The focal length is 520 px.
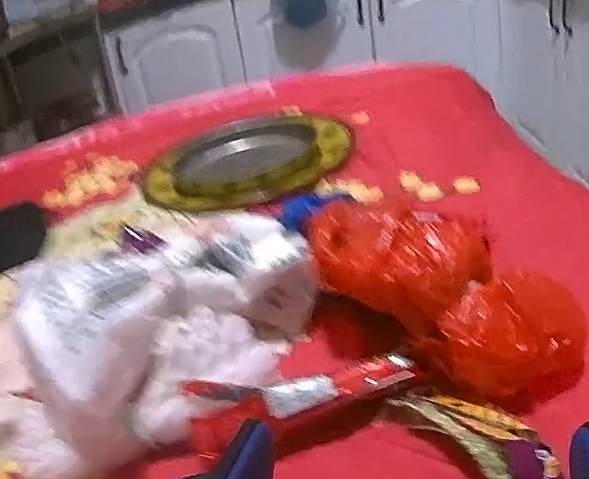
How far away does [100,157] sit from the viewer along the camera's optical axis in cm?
55.9

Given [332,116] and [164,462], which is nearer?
[164,462]

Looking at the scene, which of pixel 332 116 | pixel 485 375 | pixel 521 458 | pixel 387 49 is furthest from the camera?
pixel 387 49

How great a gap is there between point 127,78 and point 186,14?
0.909 feet

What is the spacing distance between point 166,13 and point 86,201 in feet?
4.060

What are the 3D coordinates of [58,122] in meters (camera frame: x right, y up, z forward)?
(-0.671, 0.331, 1.306)

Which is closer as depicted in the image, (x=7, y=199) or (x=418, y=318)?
(x=418, y=318)

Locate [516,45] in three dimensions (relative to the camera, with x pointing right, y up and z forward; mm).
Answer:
(645, 618, 1398)

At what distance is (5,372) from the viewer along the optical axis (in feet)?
0.962

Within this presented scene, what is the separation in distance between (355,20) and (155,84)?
0.661 metres

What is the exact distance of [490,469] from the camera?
16.0cm

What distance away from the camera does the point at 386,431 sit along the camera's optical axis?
204mm

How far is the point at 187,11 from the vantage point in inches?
58.41

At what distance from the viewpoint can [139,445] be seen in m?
0.208

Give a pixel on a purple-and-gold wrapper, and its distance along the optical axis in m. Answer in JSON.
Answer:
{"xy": [510, 455], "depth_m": 0.158}

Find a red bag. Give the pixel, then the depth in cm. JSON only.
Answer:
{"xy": [452, 294], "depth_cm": 19.8}

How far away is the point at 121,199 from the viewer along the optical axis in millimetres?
454

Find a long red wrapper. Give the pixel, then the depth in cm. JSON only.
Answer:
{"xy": [335, 390], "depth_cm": 20.3}

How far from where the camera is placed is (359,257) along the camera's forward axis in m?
0.216

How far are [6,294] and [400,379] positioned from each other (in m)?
0.313
